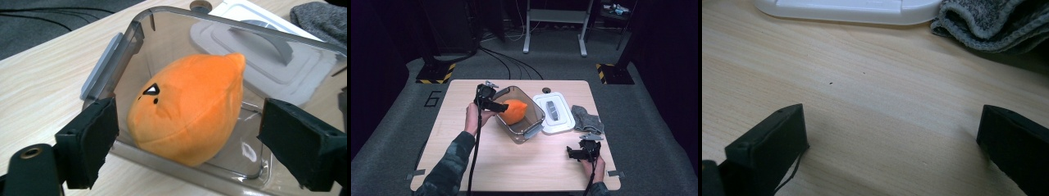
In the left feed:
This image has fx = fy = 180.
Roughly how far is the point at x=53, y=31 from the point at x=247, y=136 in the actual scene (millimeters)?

~1444 millimeters

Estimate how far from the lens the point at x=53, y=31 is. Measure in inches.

~48.2 inches

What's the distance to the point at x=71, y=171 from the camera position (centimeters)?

~6.4 centimeters

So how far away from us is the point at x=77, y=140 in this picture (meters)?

~0.061 meters

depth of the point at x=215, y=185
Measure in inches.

~5.4 inches

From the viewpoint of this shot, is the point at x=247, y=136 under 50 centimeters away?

yes

